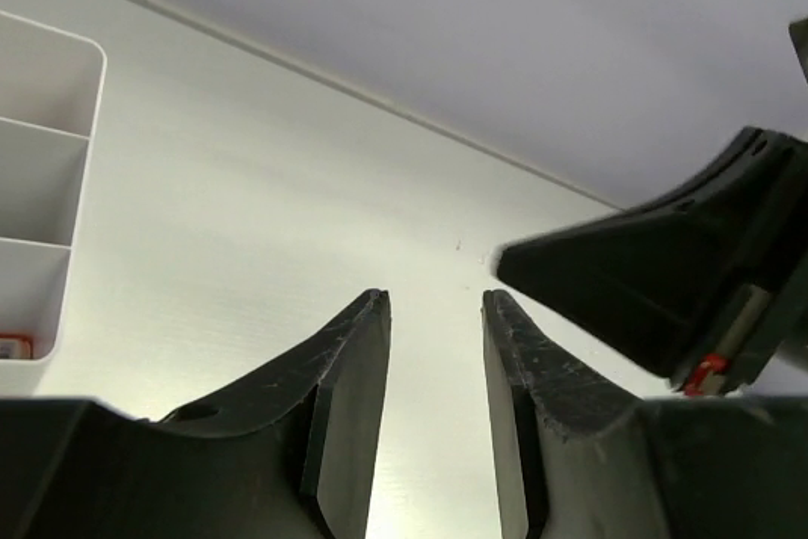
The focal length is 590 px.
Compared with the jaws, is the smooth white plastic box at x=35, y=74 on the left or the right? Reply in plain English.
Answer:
It's left for the smooth white plastic box.
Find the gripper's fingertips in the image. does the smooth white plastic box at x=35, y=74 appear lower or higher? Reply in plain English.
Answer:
In the image, the smooth white plastic box at x=35, y=74 appears higher than the gripper's fingertips.
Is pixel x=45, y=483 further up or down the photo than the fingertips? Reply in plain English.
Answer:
Pixel x=45, y=483 is further down in the photo.
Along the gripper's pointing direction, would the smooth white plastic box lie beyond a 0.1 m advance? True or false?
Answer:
true
